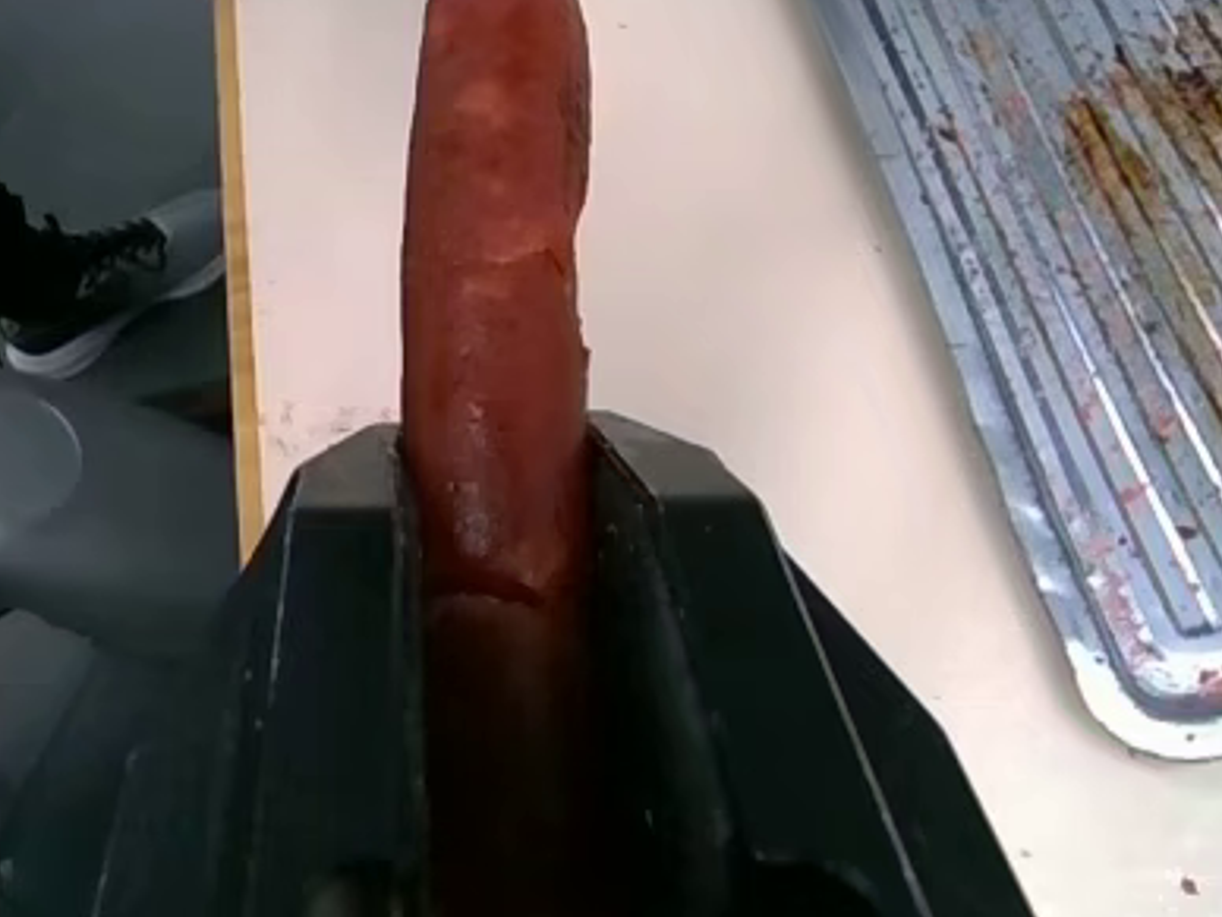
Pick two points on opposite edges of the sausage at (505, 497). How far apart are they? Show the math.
Actual size ≈ 1.1 cm
Edge pixels: (416, 501), (586, 494)
Size in pixels = √((586 - 416)² + (501 - 494)²) = 170 px
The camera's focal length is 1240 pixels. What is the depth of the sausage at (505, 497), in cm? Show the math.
Distance from the camera = focal length · actual size / size in pixels = 1240 · 1.1 / 170 = 8.0 cm
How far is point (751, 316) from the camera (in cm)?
27.9
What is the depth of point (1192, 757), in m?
0.219
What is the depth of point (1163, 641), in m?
0.230
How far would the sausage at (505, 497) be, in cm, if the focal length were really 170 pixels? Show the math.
Distance from the camera = focal length · actual size / size in pixels = 170 · 1.1 / 170 = 1.1 cm
